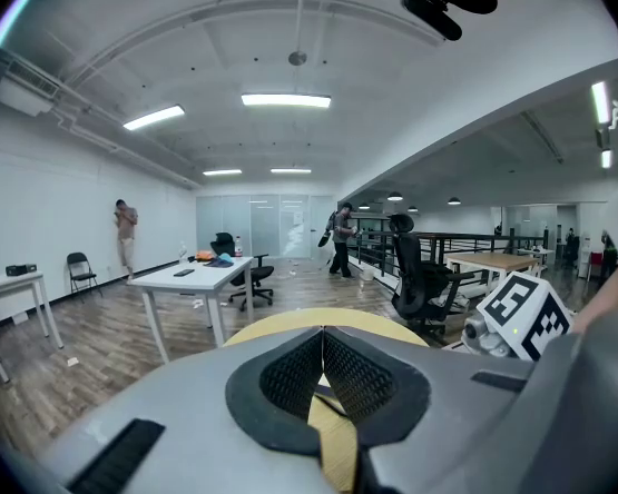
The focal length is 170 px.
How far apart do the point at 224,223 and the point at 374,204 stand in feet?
19.57

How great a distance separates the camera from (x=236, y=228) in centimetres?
600.9

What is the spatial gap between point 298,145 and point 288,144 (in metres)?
0.32

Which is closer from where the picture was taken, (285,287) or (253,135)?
(285,287)

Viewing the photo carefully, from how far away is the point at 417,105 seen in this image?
1.69 m

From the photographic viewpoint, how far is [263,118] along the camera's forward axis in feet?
11.03

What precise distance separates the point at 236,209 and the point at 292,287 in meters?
4.33

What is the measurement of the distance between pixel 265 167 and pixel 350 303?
5.72 meters

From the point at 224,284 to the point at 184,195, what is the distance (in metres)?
5.96

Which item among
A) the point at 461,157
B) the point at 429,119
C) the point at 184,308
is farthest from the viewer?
the point at 461,157

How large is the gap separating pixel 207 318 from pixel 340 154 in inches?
222.78

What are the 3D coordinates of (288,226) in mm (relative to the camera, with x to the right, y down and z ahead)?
(-744, -760, 6186)

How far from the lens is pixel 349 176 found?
15.766ft

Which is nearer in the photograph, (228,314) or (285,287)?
(228,314)

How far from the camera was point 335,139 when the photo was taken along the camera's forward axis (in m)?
4.34

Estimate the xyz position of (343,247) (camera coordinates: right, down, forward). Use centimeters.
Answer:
(76.9, 1.4, 369.8)

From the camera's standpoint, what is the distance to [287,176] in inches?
238.23

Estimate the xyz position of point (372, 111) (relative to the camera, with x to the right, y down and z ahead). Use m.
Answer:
(1.327, -2.946, 2.898)

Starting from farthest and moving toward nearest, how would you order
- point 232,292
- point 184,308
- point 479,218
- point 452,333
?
point 479,218 > point 232,292 > point 184,308 > point 452,333

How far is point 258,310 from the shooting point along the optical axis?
2.14 meters

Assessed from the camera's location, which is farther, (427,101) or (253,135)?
(253,135)

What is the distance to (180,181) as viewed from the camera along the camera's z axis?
4.86 metres

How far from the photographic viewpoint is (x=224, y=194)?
5899 mm
